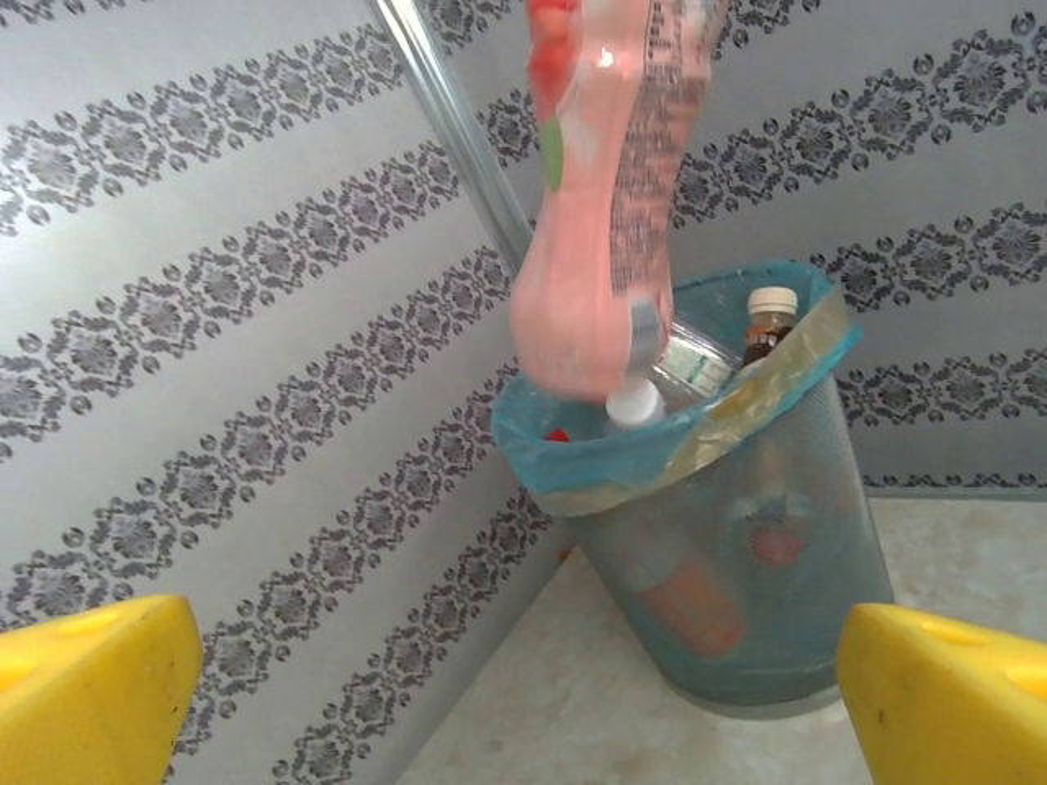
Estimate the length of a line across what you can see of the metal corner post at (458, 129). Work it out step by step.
Actual size: about 4.7 cm
Endpoints: (440, 139), (476, 121)
Size in pixels = sqrt((476 - 440)^2 + (139 - 121)^2) = 40 px
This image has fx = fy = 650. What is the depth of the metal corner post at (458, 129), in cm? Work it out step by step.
Depth = focal length * actual size / size in pixels = 650 * 4.7 / 40 = 76.4 cm
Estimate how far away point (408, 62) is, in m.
0.72
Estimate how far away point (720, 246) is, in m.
0.66
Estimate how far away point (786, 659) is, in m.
0.47
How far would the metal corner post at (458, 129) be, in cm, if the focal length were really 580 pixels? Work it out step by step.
Depth = focal length * actual size / size in pixels = 580 * 4.7 / 40 = 68.2 cm
